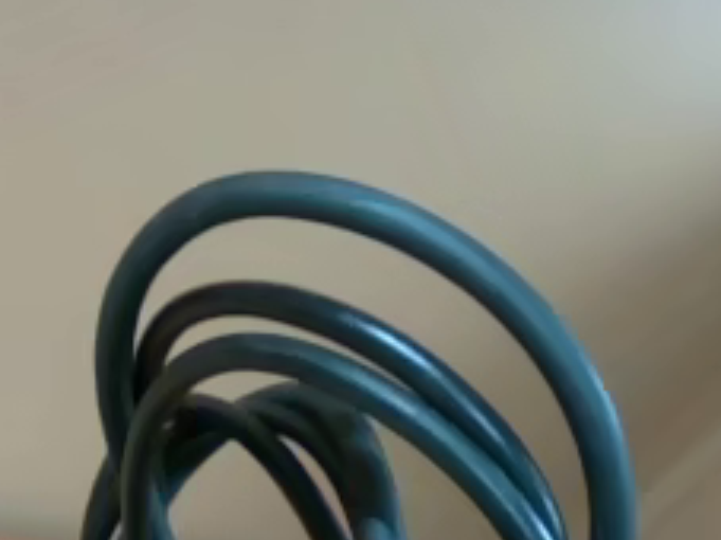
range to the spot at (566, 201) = 69.0 cm.
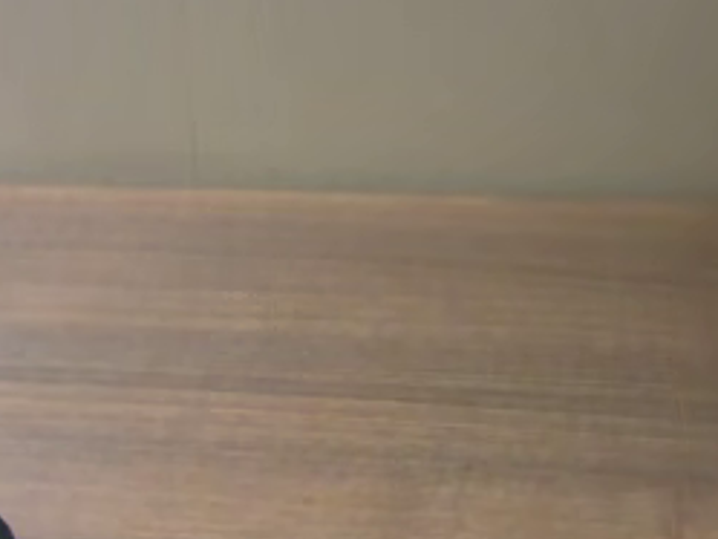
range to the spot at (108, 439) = 42.4 cm.
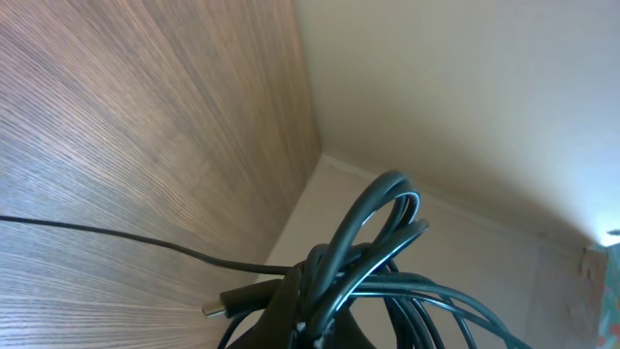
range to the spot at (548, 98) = 47.3 cm.
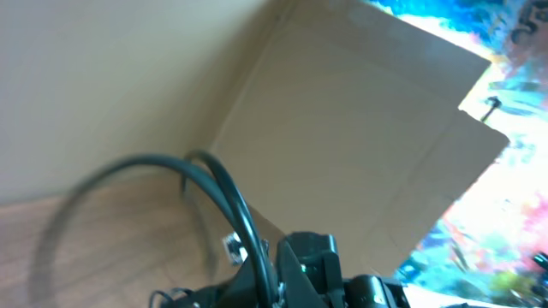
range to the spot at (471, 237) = 218.0 cm.
